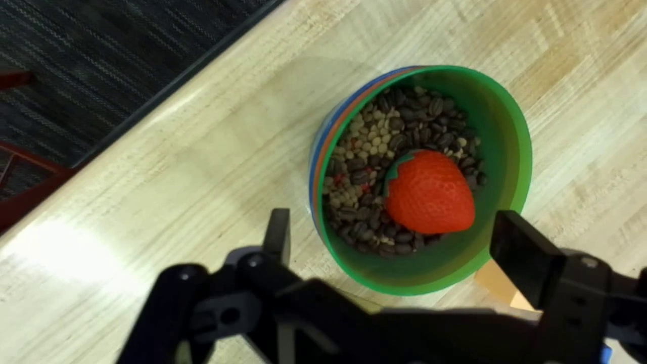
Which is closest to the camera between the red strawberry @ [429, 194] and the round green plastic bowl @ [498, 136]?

The red strawberry

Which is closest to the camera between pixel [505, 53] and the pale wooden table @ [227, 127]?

The pale wooden table @ [227, 127]

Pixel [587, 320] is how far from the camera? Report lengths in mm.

~83 millimeters

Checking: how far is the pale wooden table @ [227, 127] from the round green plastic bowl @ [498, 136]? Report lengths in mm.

~156 millimeters

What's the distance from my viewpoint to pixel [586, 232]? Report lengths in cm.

~31.7 centimeters

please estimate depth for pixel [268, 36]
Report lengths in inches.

~8.0 inches

